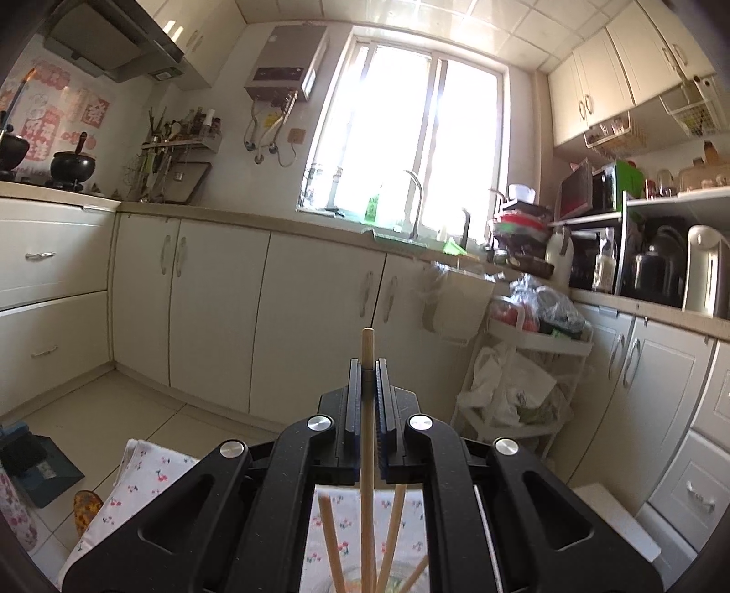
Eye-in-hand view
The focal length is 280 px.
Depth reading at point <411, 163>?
145.4 centimeters
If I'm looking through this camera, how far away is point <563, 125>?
112.6 centimeters
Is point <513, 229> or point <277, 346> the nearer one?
Point <277, 346>
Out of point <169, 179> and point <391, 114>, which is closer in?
Point <169, 179>
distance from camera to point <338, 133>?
142.2 centimeters
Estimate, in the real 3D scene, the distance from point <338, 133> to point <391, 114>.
34.6 centimeters
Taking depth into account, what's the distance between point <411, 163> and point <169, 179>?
136.7 centimeters
